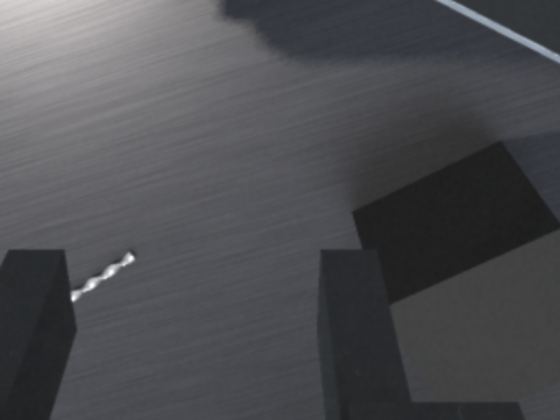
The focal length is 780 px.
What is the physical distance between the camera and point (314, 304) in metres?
0.274

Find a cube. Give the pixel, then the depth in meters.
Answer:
[483,283], 0.210 meters

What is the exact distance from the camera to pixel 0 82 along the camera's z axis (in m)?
0.225

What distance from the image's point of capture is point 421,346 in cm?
22.0

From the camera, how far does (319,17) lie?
0.730 feet

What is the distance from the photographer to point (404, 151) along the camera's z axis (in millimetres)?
246

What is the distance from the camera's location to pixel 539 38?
0.222 meters

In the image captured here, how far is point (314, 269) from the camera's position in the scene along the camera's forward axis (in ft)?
0.876
